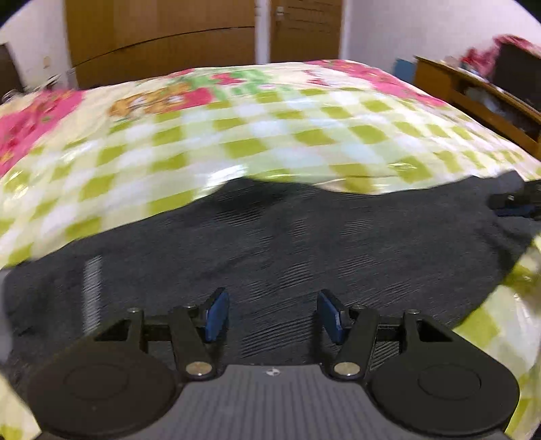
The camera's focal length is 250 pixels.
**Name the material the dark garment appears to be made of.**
Dark woven fabric, possibly denim.

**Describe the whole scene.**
A dark grey garment that looks like a pair of pants is spread across a bed-like surface covered with a green and white checked cloth with pink floral patches. Brown wooden furniture or panels stand in the background. Two black gripper fingers with blue details reach in from the bottom of the view.

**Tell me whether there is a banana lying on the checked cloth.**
No, there is no banana on the checked cloth.

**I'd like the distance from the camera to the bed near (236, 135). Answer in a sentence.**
Seen from the camera, the bed near (236, 135) lies at a depth of 37.5 centimetres.

